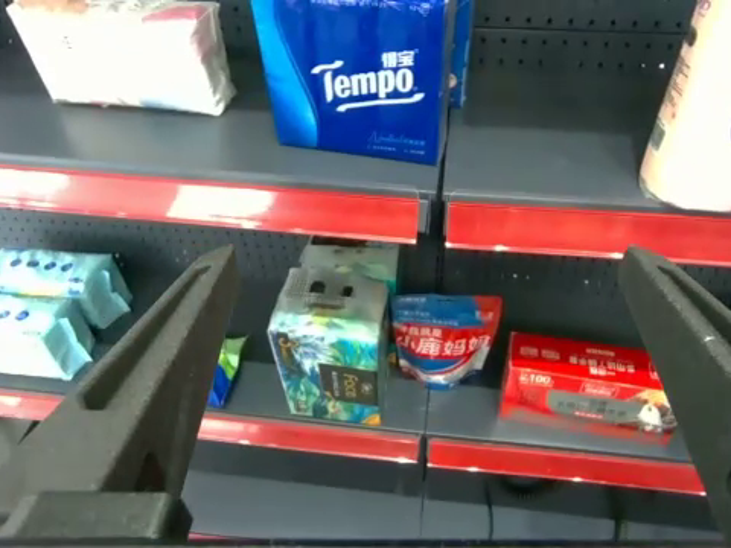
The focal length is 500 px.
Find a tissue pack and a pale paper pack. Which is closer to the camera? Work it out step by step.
Tissue pack: pixel (354, 52), depth ≈ 40.6 cm
Pale paper pack: pixel (127, 54), depth ≈ 50.4 cm
Compare the depths: 40.6 < 50.4
Answer: tissue pack
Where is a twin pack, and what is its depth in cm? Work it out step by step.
Pixel: (570, 378)
Edge pixels: (588, 417), (596, 345)
Size in pixels = √((596 − 588)² + (417 − 345)²) = 72 px
Actual size ≈ 9.9 cm
Depth = focal length × actual size ÷ size in pixels = 500 × 9.9 ÷ 72 = 68.8 cm
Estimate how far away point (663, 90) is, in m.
0.583
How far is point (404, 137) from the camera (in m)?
0.448
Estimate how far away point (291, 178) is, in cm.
44.1
